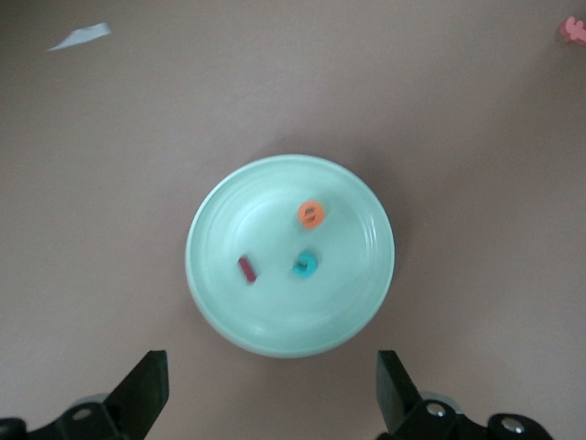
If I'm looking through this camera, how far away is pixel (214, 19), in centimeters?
31.4cm
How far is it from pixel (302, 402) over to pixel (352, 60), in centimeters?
36.0cm
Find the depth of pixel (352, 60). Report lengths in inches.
13.0in
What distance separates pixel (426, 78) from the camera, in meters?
0.338m
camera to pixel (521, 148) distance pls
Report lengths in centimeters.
35.7cm
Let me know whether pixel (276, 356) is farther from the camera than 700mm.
no
